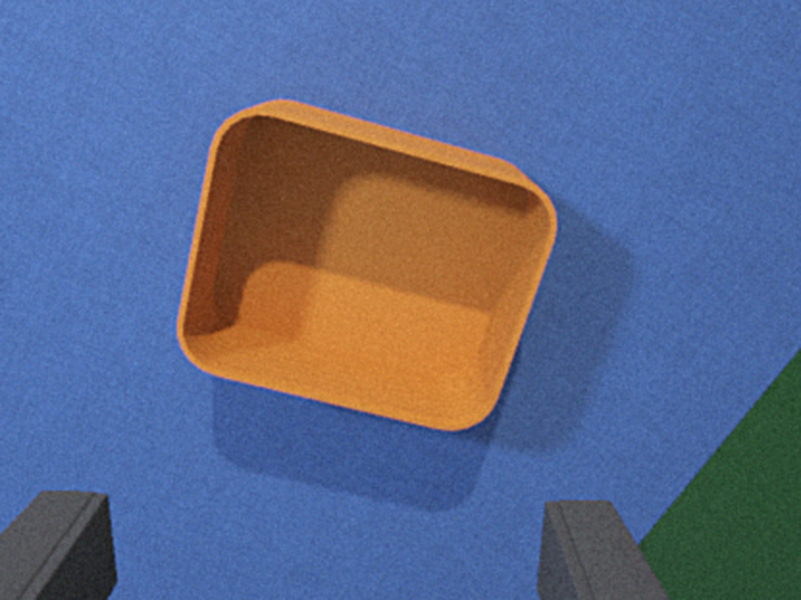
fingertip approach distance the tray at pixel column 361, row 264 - 6.2 inches.
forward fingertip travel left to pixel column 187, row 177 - 6.3 inches.
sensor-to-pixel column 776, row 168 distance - 10.3 inches.
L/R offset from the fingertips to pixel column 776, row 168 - 6.3 inches to the right.
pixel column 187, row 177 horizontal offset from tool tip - 2.7 inches to the left.
